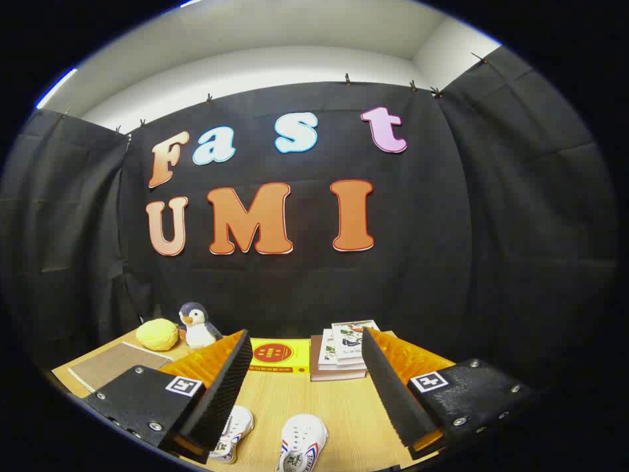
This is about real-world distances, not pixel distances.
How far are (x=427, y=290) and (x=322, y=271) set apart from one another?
43.7 centimetres

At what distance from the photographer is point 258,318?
81.0 cm

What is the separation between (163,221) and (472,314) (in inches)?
59.20

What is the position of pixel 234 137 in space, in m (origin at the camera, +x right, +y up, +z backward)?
(-0.351, 0.510, -0.828)

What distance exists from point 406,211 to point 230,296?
81.3 centimetres

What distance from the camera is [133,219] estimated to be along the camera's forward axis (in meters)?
0.871

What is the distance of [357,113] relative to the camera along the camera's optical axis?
31.29 inches

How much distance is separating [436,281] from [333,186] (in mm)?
596

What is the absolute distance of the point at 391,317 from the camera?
79.4 cm

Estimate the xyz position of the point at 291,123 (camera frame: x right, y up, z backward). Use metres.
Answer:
(-0.091, 0.553, -0.807)

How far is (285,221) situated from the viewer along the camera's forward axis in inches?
31.95

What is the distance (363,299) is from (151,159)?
1328 mm

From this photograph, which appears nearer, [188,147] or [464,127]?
[464,127]

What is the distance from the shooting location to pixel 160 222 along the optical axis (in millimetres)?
856

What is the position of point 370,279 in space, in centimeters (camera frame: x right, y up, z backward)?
(21.8, -19.1, -79.6)

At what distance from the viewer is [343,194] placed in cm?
80.6

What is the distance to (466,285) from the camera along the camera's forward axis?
0.740m

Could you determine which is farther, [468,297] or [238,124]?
[238,124]

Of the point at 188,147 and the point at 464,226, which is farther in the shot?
the point at 188,147

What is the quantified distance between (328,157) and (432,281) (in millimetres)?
700

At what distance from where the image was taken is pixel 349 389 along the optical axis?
0.406 m
